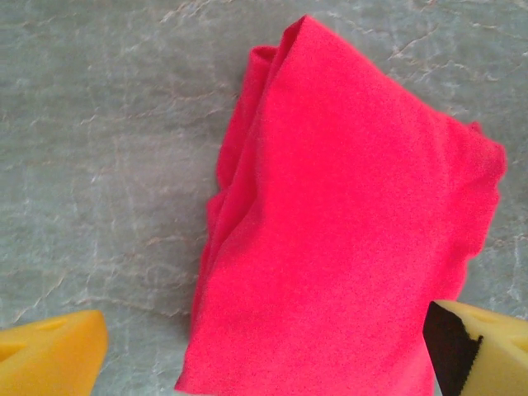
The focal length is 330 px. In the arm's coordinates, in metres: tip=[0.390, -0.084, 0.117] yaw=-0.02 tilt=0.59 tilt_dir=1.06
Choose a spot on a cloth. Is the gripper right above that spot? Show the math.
Cloth: at (351, 210)
Going straight down, the gripper lands at: (227, 282)
Gap right in the picture ≈ 0.062 m
Gap up in the picture ≈ 0.032 m
Picture right, in the arm's axes = (cos(yaw), sin(yaw)) = (cos(-0.02), sin(-0.02)) = (1.000, -0.020)
Picture up, in the arm's axes = (-sin(yaw), cos(yaw)) = (0.020, 1.000)
Move = gap right × picture right + gap up × picture up = 0.062 × (1.000, -0.020) + 0.032 × (0.020, 1.000) = (0.063, 0.031) m
Target = tip + move = (0.390, -0.084) + (0.063, 0.031) = (0.453, -0.053) m
Length of the move = √(0.063² + 0.031²) = 0.070 m
Lined up (within 0.02 m)? 0.070 ≥ 0.02, so no
